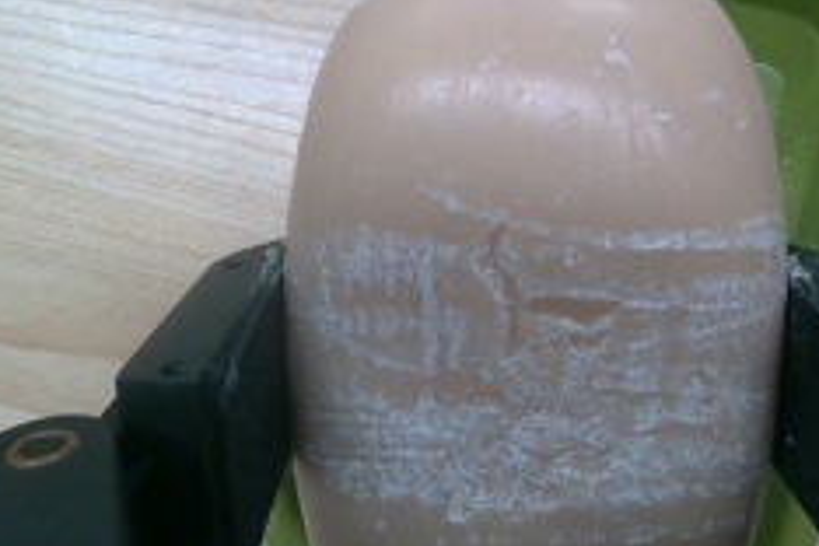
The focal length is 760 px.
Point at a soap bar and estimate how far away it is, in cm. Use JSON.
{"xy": [533, 281], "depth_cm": 7.2}
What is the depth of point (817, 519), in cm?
8.2
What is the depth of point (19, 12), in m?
0.161
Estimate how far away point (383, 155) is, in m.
0.073
